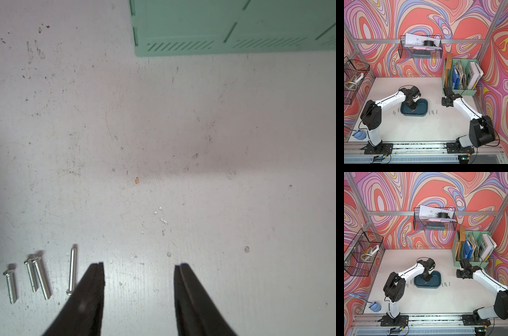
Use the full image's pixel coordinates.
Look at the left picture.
(1) To aim at the green file organizer at x=188, y=29, must I shift up or down in what my camera sees? Answer in JSON.
Solution: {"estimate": "up"}
(2) How far should I advance the hand so its fingertips are level with the green file organizer at x=188, y=29? Report lengths in inches. A rough figure will do. Answer in JSON.
Solution: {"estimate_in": 5}
(3) Would you say the green file organizer at x=188, y=29 is left or right of the gripper? Answer in JSON.
Solution: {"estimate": "right"}
